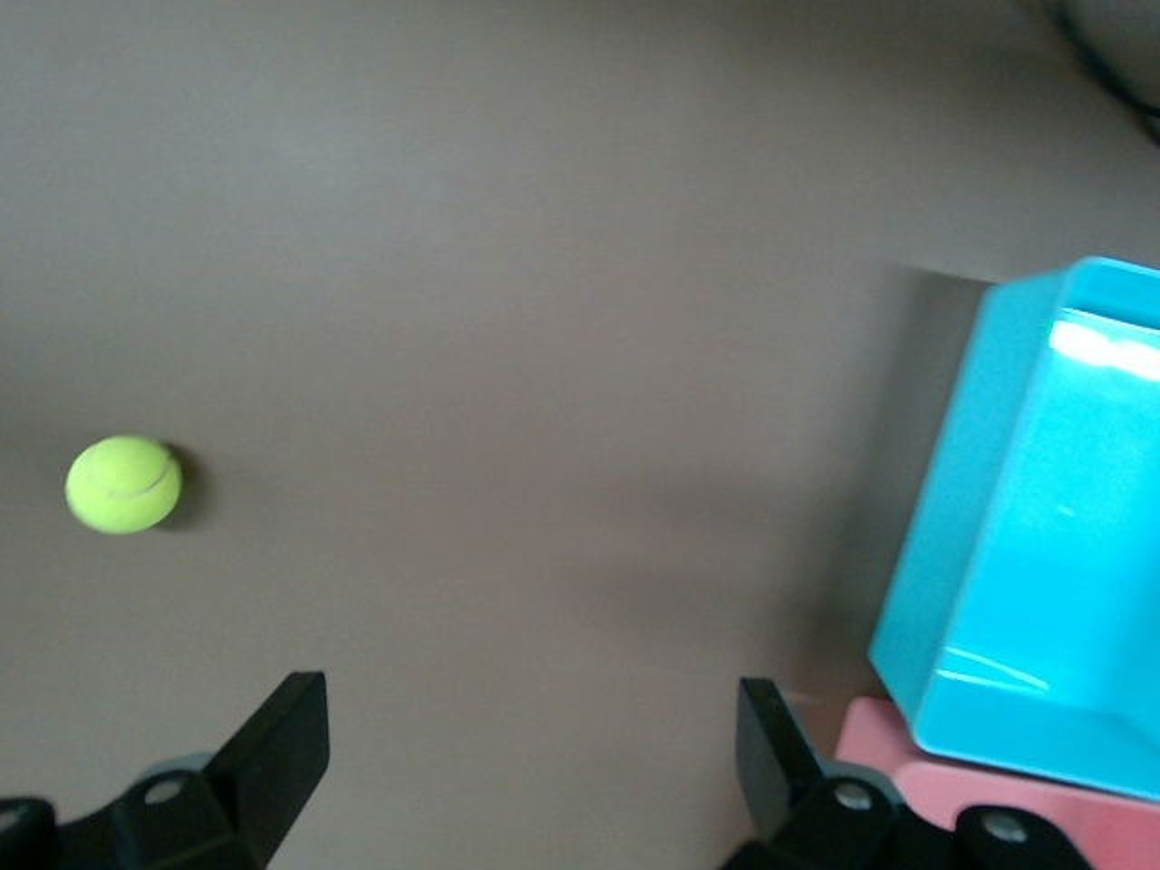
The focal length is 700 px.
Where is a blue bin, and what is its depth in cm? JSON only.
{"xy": [1017, 647], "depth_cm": 54.7}
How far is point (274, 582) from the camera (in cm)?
53.1
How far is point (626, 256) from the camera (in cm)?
49.3
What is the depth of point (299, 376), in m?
0.505
